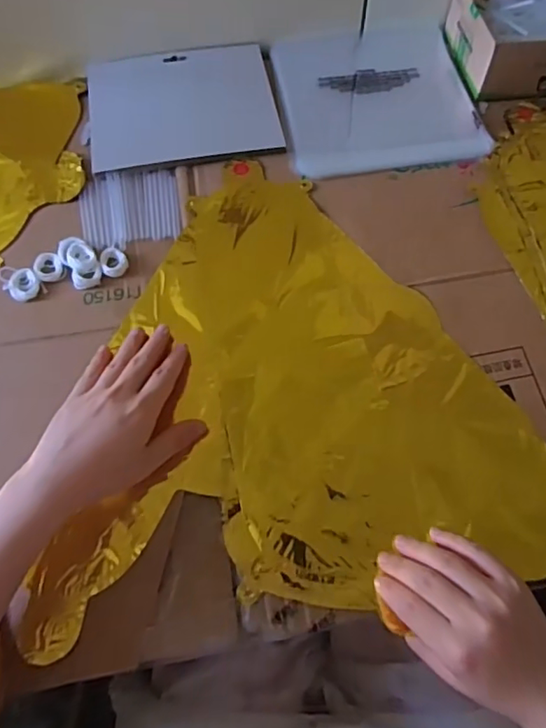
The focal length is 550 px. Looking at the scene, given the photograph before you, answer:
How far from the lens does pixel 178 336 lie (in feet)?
1.577

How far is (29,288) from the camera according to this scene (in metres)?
0.492

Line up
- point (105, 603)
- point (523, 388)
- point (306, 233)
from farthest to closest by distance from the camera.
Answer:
point (306, 233) → point (523, 388) → point (105, 603)

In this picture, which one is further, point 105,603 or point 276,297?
point 276,297

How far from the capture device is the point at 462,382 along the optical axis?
45.3 cm

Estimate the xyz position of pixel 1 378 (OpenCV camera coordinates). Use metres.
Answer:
(-0.219, 0.010, 0.465)

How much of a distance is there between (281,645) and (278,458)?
19.7 cm

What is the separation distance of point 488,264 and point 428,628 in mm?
308

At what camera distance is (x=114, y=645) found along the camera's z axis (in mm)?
399

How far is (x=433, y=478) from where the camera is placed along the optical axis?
43.3 cm

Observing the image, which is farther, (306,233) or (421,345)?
(306,233)

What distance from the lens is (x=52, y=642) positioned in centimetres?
39.7

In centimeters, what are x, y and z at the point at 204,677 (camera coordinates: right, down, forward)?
(-5.8, 27.2, 51.4)

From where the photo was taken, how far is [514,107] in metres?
0.577

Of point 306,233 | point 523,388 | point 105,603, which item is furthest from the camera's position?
point 306,233

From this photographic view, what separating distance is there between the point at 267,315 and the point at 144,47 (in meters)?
0.382

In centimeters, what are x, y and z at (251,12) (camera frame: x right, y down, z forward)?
(-2.6, -41.7, 62.0)

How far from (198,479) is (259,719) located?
0.738 feet

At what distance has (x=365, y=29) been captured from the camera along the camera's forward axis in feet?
2.069

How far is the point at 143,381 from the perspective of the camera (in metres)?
0.428

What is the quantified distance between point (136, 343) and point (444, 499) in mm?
275

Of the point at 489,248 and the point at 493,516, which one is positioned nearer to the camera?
the point at 493,516

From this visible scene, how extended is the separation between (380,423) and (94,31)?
0.527m
